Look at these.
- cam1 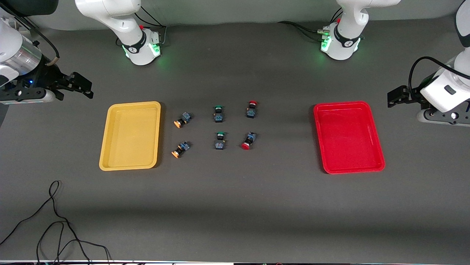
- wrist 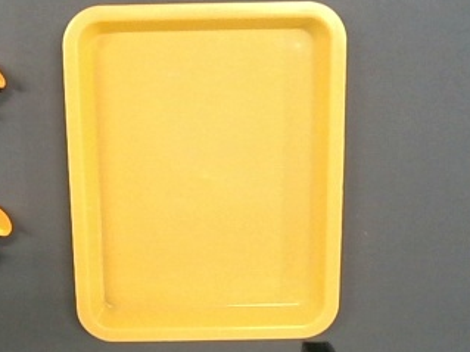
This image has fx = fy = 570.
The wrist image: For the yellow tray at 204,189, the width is 0.270 m.
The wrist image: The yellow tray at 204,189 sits 0.583 m from the camera.
